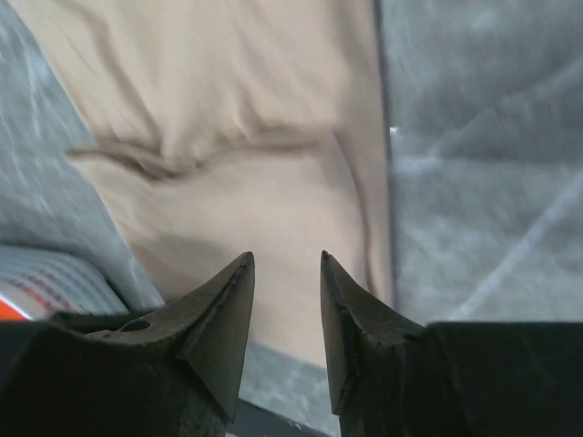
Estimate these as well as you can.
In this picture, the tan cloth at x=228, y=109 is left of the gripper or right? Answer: left
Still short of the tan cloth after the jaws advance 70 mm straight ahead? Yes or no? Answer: yes
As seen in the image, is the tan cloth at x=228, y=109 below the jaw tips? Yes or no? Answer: no
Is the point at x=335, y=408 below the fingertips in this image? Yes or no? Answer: yes
